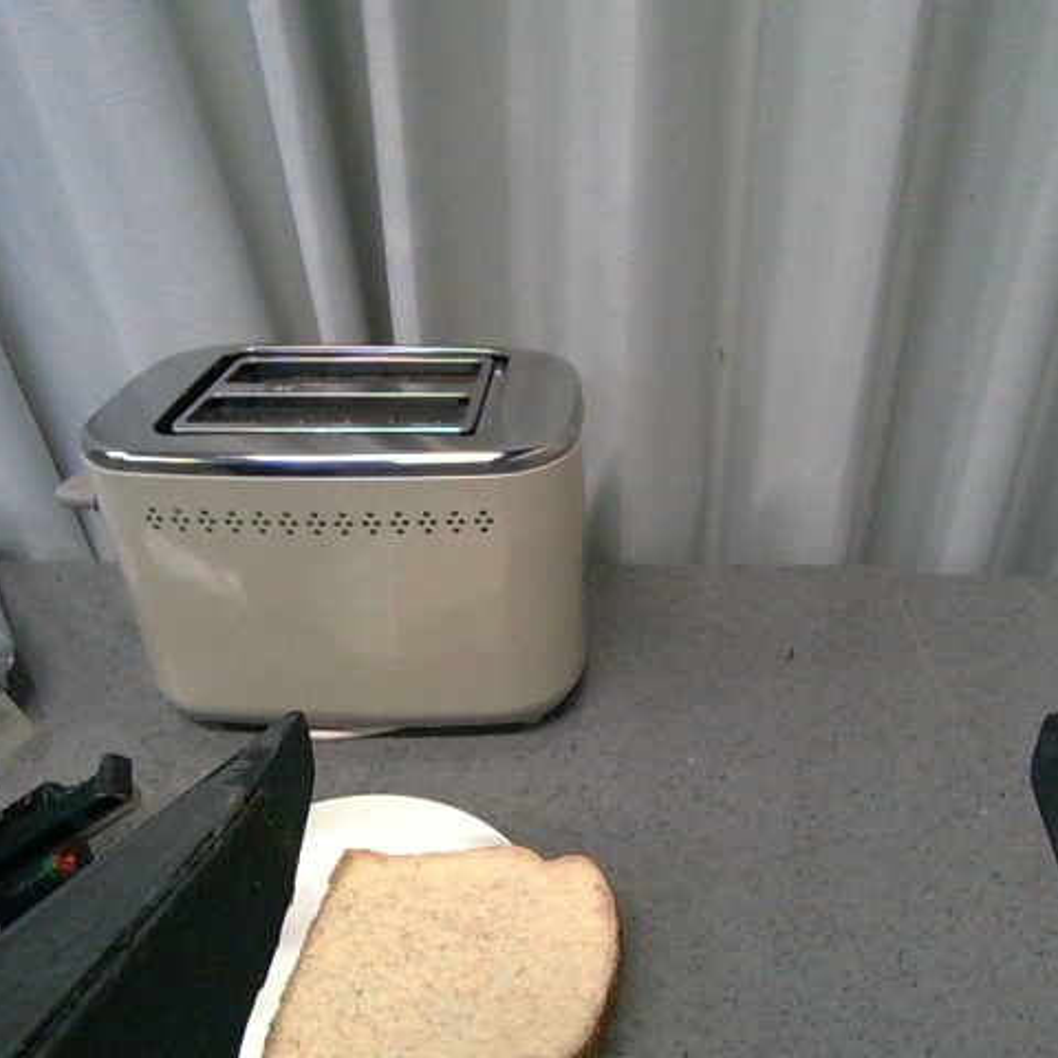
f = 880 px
Which way, right or left, should you tell someone standing in front of the camera and facing it to turn so the toaster is straight ahead?
=> right
Where would you grab the toaster, its right or left side, to pull it out toward the nearest side edge of the image?
=> left
